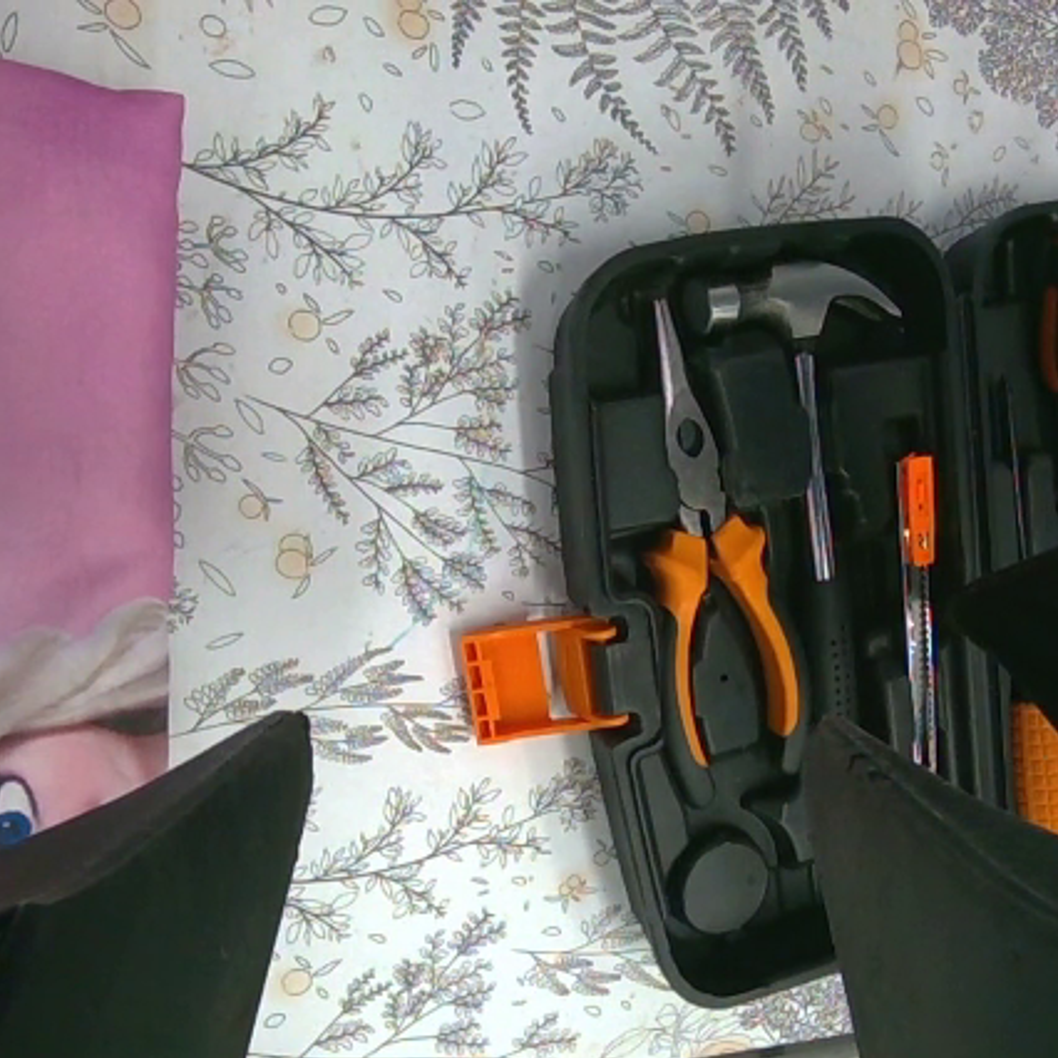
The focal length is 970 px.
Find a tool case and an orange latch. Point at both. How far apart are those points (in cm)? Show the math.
Tool case: at (937, 383), depth ≈ 33.1 cm
Orange latch: at (517, 669), depth ≈ 31.2 cm
Difference across the image ≈ 17.3 cm
Depth difference = 33.1 - 31.2 = 1.9 cm
Total distance = √(difference across the image² + depth difference²) = √(17.3² + 1.9²) = 17.4 cm
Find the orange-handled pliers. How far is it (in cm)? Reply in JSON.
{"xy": [679, 565], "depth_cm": 30.7}
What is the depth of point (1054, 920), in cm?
7.3
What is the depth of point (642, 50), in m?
0.31
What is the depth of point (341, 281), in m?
0.28
